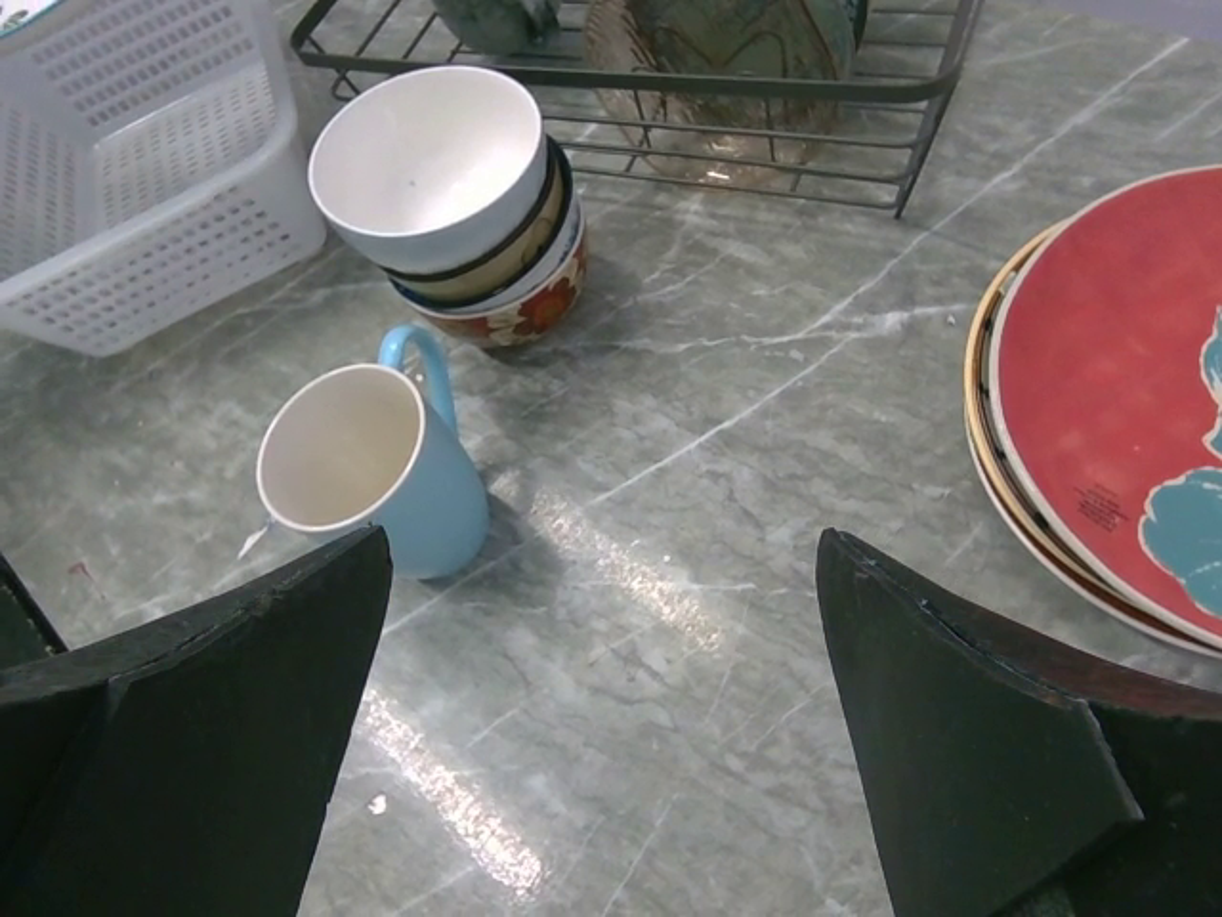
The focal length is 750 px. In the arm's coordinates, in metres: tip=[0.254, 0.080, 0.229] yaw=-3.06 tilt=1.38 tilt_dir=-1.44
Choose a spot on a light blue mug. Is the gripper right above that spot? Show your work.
Light blue mug: at (358, 449)
Spot straight below the gripper: (729, 724)
Offset right in the image ≈ -0.171 m
Offset up in the image ≈ 0.126 m
Image right, in the arm's axes = (cos(yaw), sin(yaw)) = (cos(-3.06), sin(-3.06)) = (-0.997, -0.082)
Image up, in the arm's axes = (-sin(yaw), cos(yaw)) = (0.082, -0.997)
Move = offset right · image right + offset up · image up = -0.171 · (-0.997, -0.082) + 0.126 · (0.082, -0.997) = (0.181, -0.112) m
Goal = tip + move = (0.254, 0.080) + (0.181, -0.112) = (0.435, -0.032) m
Distance to move = √(0.181² + (-0.112)²) = 0.213 m
Lined up (within 0.02 m)? 0.213 ≥ 0.02, so no
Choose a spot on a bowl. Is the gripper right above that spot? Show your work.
Bowl: at (430, 167)
Spot straight below the gripper: (729, 724)
Offset right in the image ≈ -0.129 m
Offset up in the image ≈ 0.265 m
Image right, in the arm's axes = (cos(yaw), sin(yaw)) = (cos(-3.06), sin(-3.06)) = (-0.997, -0.082)
Image up, in the arm's axes = (-sin(yaw), cos(yaw)) = (0.082, -0.997)
Move = offset right · image right + offset up · image up = -0.129 · (-0.997, -0.082) + 0.265 · (0.082, -0.997) = (0.150, -0.254) m
Goal = tip + move = (0.254, 0.080) + (0.150, -0.254) = (0.404, -0.174) m
Distance to move = √(0.150² + (-0.254)²) = 0.295 m
Lined up (within 0.02 m)? 0.295 ≥ 0.02, so no
